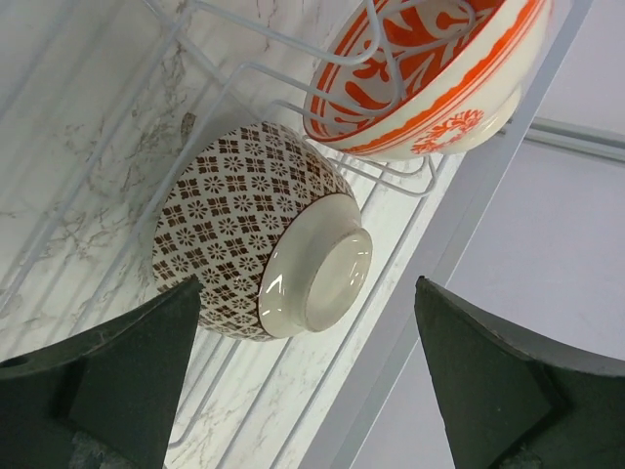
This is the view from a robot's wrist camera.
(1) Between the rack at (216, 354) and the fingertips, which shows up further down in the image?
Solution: the rack at (216, 354)
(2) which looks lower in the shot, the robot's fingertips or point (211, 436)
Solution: point (211, 436)
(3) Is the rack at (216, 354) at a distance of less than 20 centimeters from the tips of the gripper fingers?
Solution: yes
